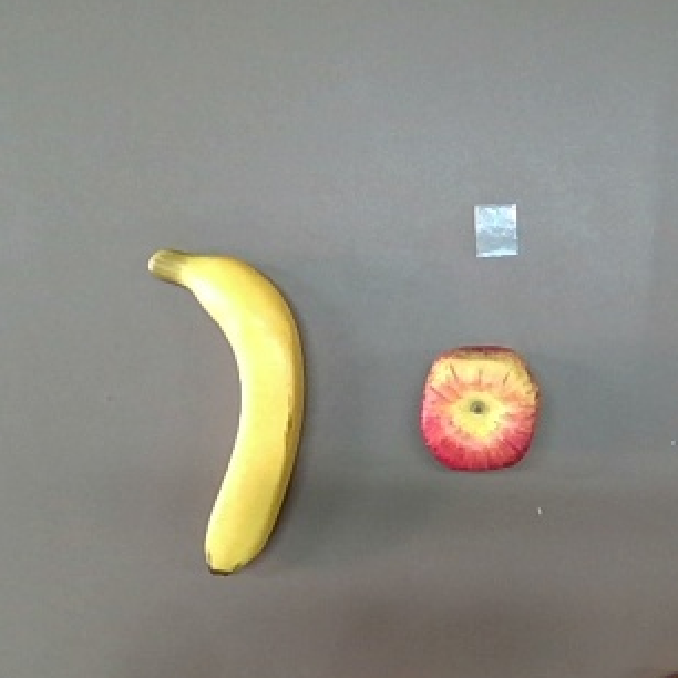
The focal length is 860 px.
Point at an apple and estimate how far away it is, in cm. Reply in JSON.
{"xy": [481, 391], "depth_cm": 44.9}
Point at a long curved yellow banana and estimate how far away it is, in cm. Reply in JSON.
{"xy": [229, 286], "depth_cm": 47.8}
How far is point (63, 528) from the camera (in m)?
0.52
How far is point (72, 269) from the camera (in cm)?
50.6
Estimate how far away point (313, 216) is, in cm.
50.0
